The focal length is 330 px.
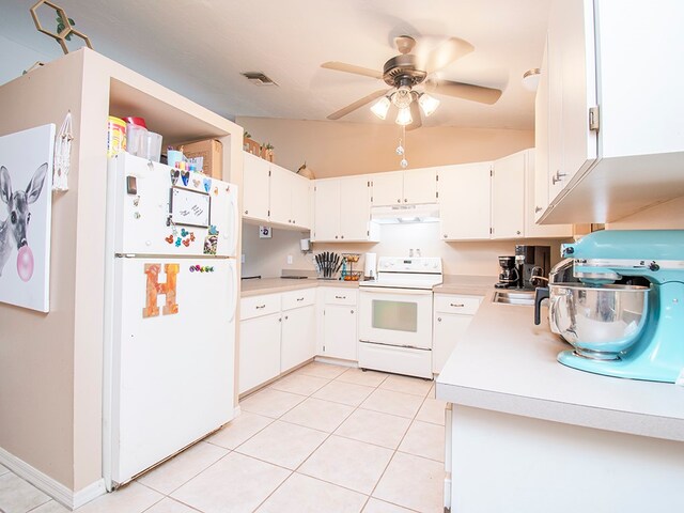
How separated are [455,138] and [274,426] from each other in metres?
3.17

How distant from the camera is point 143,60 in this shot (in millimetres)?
3061

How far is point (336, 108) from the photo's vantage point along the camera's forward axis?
3508 mm

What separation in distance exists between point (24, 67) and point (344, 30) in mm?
2952

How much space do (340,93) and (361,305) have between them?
203 cm

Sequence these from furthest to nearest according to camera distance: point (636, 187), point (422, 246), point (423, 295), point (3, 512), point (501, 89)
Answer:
point (422, 246), point (423, 295), point (501, 89), point (3, 512), point (636, 187)

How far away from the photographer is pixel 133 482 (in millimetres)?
1650

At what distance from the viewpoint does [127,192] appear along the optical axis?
5.10ft

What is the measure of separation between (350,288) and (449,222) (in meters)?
1.18

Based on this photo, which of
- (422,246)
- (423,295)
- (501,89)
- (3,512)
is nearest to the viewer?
(3,512)

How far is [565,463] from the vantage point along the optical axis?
2.31 feet

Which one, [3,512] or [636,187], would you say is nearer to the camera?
[636,187]

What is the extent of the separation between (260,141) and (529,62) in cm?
324

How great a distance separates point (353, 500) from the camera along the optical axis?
1.55 metres

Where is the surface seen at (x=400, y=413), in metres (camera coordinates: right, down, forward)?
(0.43, 1.14, 2.43)

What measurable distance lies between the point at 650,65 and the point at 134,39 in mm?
3396

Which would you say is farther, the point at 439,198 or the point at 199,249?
the point at 439,198

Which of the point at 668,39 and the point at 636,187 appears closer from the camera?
the point at 668,39

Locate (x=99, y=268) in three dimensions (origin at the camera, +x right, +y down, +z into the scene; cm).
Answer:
(-113, 6, 155)

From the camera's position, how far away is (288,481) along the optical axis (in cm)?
167

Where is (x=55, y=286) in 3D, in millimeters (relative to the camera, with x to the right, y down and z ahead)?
(-1343, 143, 1560)

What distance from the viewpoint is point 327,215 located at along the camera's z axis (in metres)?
3.84

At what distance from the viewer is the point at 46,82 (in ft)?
5.31
